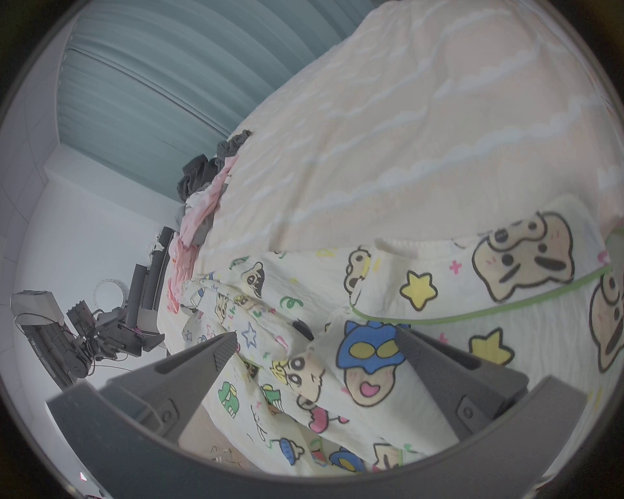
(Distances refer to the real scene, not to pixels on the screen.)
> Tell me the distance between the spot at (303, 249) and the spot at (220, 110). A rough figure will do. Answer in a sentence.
The distance is about 66 inches.
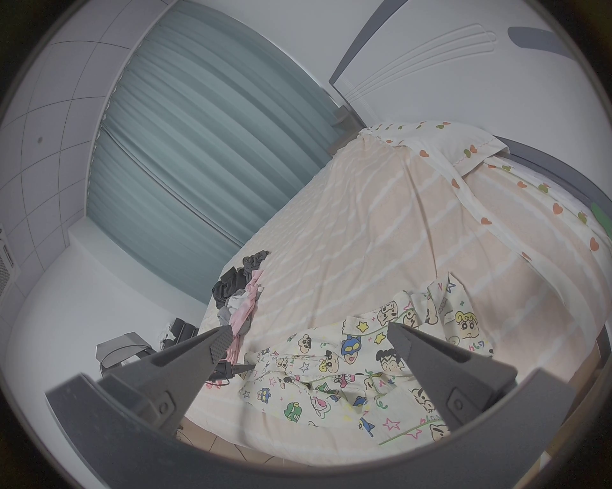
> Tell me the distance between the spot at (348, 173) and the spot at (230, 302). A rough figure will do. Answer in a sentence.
The distance is about 30 inches.
